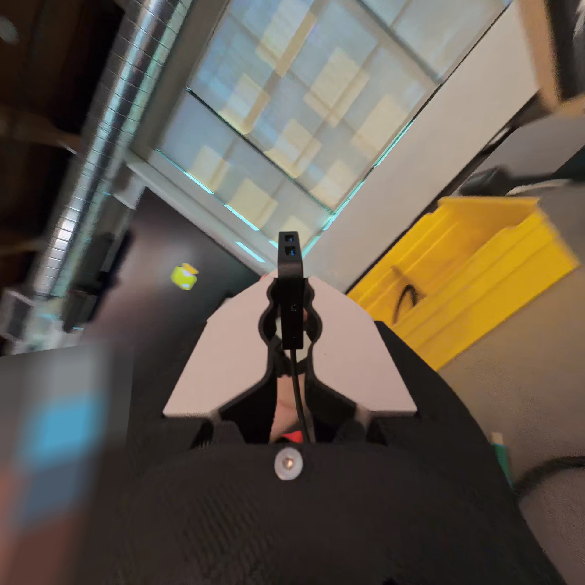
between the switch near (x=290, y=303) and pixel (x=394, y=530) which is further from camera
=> switch near (x=290, y=303)
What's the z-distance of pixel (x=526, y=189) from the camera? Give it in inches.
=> 16.4
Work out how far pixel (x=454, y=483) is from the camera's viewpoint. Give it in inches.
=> 2.0
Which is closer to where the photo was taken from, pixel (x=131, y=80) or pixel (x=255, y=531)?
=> pixel (x=255, y=531)
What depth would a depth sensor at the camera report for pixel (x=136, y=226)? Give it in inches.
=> 60.7
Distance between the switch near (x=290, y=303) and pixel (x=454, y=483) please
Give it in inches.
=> 3.7
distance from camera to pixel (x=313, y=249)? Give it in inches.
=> 116.3
